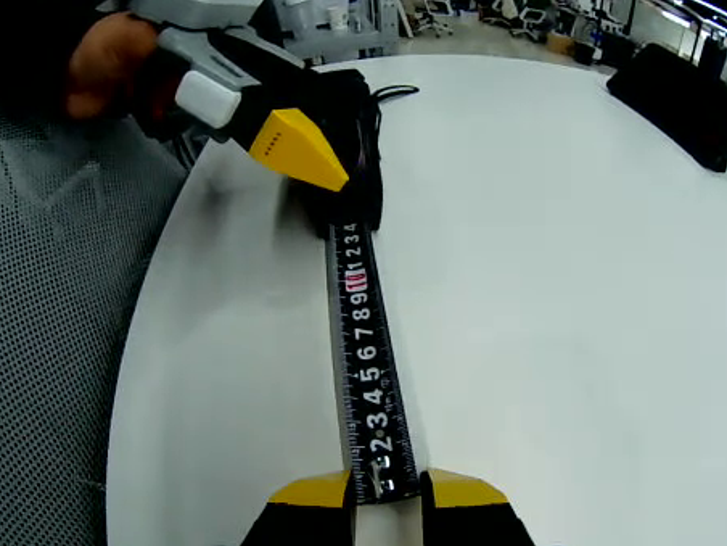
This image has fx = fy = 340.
[request] Do you know how wide the tape measure at pixel (377, 443) is? In centimetres, please.
[reply] Around 2.4 centimeters
[request] What's the distance from my viewpoint to the tape measure at pixel (377, 443)? In centimetres, please.
[reply] Around 11.8 centimeters
